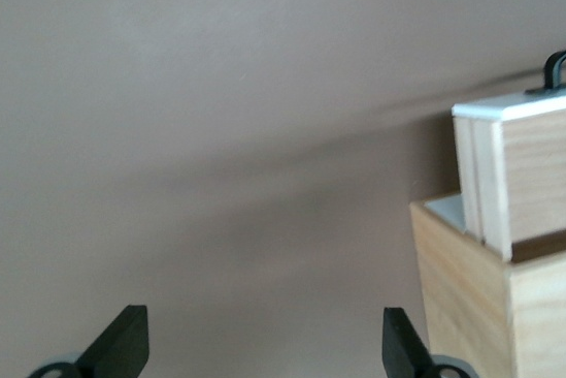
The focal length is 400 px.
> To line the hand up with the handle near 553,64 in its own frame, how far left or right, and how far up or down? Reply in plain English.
The gripper should go 25.0 cm to the right and 13.6 cm up.
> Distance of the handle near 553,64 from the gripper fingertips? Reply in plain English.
35.6 cm, roughly.
